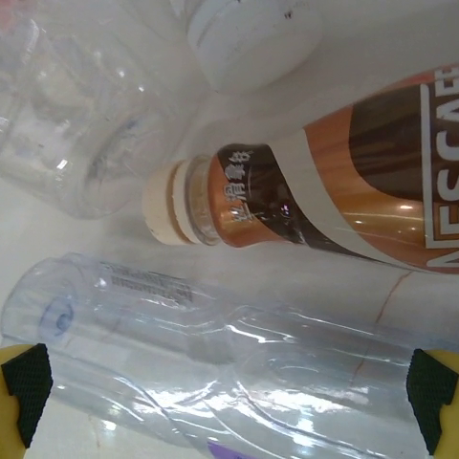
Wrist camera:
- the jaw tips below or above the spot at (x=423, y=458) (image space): Above
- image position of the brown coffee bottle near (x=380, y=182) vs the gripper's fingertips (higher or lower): Higher
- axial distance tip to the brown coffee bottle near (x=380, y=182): 0.016 m
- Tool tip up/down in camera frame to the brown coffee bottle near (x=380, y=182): Up
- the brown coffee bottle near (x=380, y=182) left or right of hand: Right
